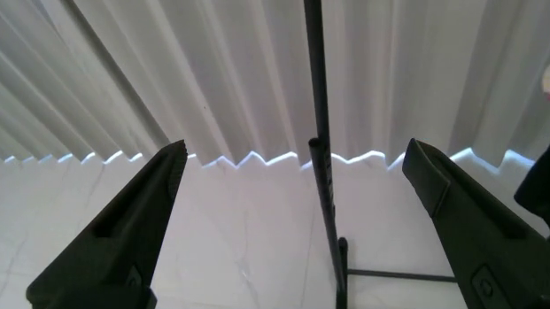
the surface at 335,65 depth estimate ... 43 inches.
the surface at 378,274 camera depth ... 40 inches.
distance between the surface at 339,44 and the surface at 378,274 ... 33 inches.
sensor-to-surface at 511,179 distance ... 46 inches.
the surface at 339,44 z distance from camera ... 40 inches.
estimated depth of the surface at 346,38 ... 39 inches.
